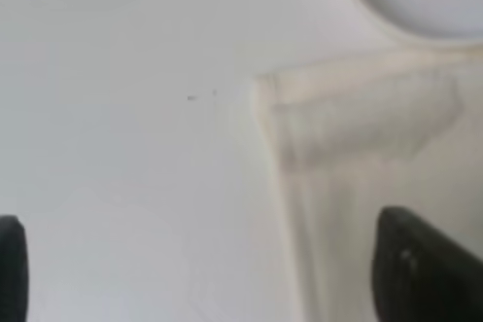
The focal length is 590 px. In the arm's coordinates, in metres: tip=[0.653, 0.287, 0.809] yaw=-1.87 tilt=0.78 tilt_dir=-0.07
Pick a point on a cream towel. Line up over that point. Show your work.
Cream towel: at (369, 132)
Spot straight below the gripper: (242, 263)
Gap right in the image ≈ 0.046 m
Gap up in the image ≈ 0.041 m
Image right, in the arm's axes = (cos(yaw), sin(yaw)) = (cos(-1.87), sin(-1.87)) = (-0.295, -0.956)
Image up, in the arm's axes = (-sin(yaw), cos(yaw)) = (0.956, -0.295)
Move = gap right * image right + gap up * image up = 0.046 * (-0.295, -0.956) + 0.041 * (0.956, -0.295) = (0.026, -0.056) m
Target = tip + move = (0.653, 0.287) + (0.026, -0.056) = (0.679, 0.231) m
Distance to move = sqrt(0.026^2 + (-0.056)^2) = 0.062 m
Lined up before the move (within 0.02 m)? 0.062 >= 0.02, so no
